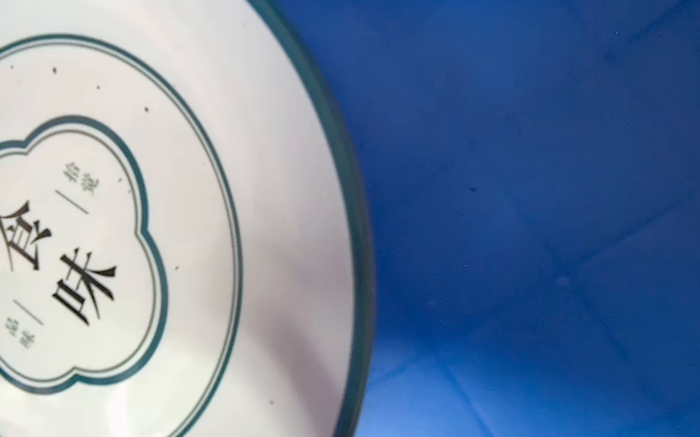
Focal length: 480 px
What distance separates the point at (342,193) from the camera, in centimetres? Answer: ~11.1 centimetres
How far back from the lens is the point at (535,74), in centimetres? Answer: ~13.7 centimetres
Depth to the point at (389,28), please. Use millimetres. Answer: ~140 millimetres
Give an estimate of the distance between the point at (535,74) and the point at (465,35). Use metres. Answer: ~0.019 metres
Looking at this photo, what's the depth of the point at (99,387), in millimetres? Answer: ~135 millimetres
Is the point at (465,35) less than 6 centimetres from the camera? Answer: no
